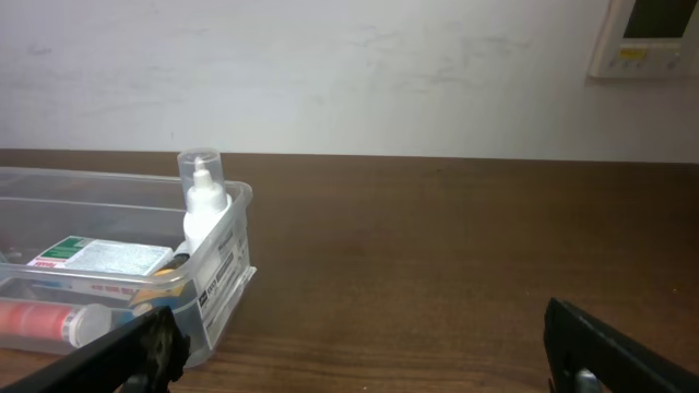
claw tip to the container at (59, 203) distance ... 40 cm
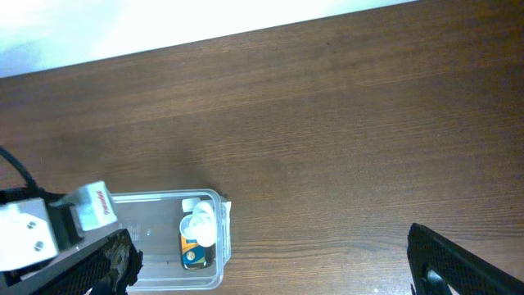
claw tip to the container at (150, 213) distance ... 44 cm
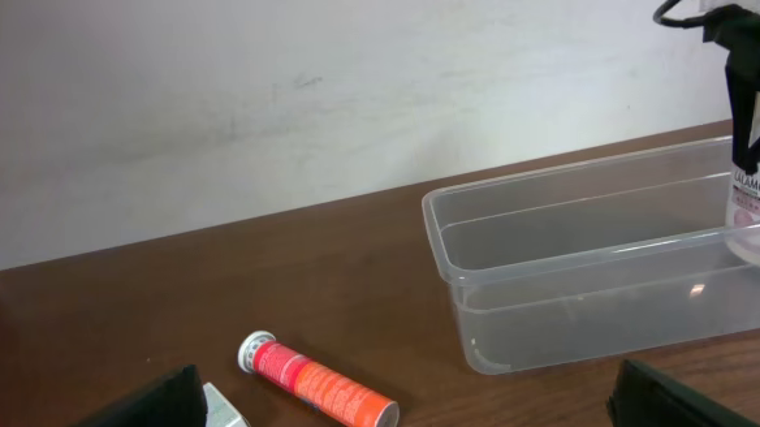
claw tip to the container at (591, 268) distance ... 19 cm
